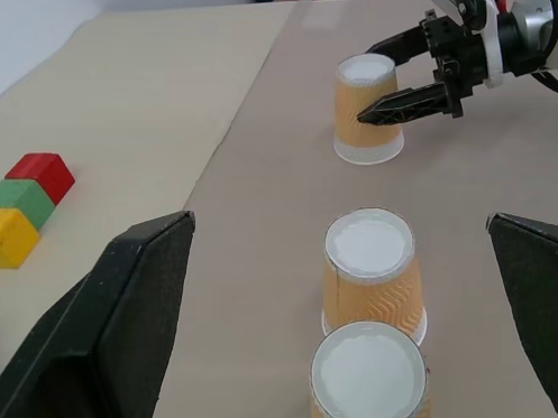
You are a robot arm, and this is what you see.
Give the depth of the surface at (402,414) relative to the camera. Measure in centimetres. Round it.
18 centimetres
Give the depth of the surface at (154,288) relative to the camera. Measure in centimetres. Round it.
8 centimetres
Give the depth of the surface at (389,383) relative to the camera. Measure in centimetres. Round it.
19 centimetres
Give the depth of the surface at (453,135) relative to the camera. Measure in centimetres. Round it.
43 centimetres
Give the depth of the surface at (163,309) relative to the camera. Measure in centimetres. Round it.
8 centimetres
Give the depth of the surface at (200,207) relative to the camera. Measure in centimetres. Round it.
43 centimetres
